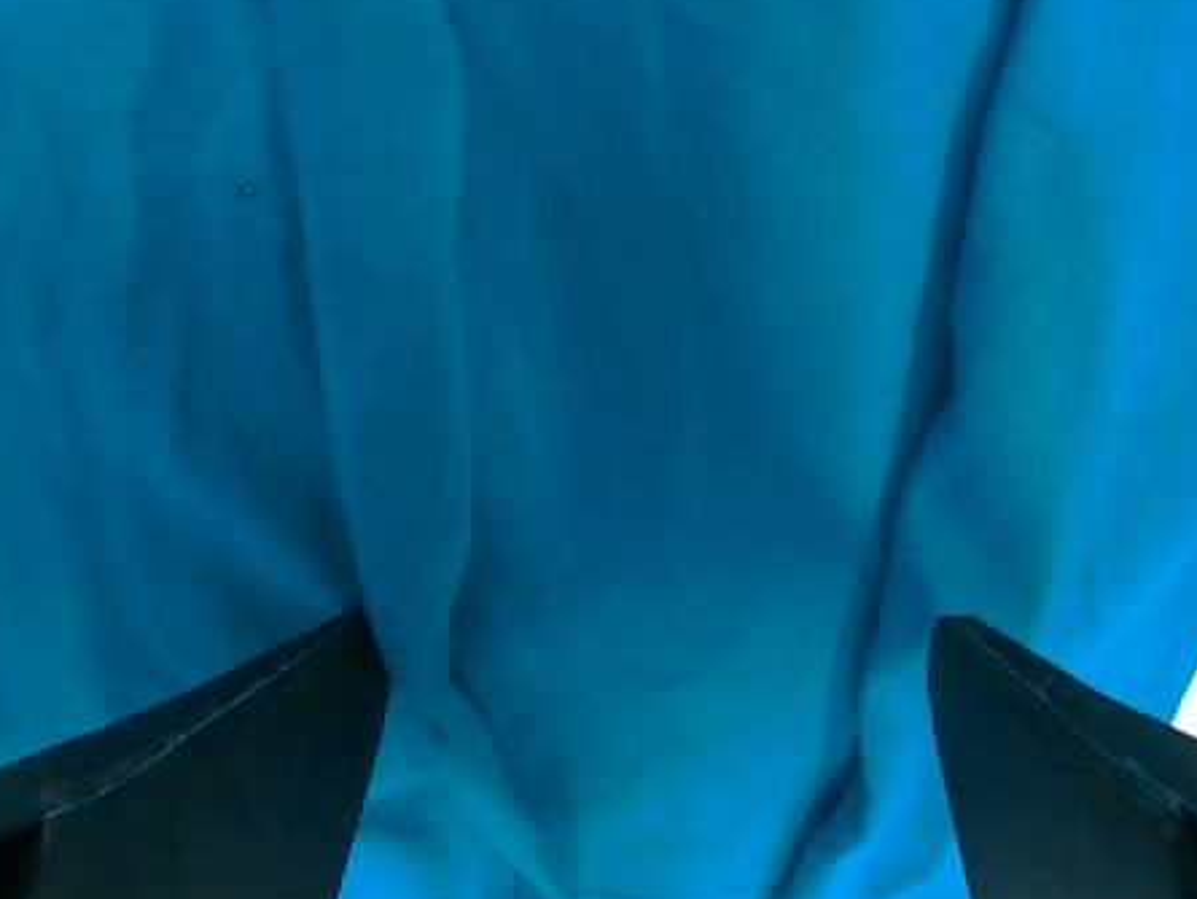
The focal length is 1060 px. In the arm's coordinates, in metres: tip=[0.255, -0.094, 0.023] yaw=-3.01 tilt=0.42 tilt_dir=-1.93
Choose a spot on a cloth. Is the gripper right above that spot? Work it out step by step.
Cloth: at (657, 275)
Going straight down, the gripper lands at: (650, 612)
Error right in the picture ~ 0.002 m
Error up in the picture ~ 0.050 m
Picture right, in the arm's axes = (cos(yaw), sin(yaw)) = (cos(-3.01), sin(-3.01)) = (-0.991, -0.131)
Picture up, in the arm's axes = (-sin(yaw), cos(yaw)) = (0.131, -0.991)
Move = error right * picture right + error up * picture up = 0.002 * (-0.991, -0.131) + 0.050 * (0.131, -0.991) = (0.005, -0.050) m
New position = tip + move = (0.255, -0.094) + (0.005, -0.050) = (0.260, -0.144) m
Length of the move = sqrt(0.005**2 + (-0.050)**2) = 0.050 m
Lined up (within 0.02 m)? 0.050 >= 0.02, so no
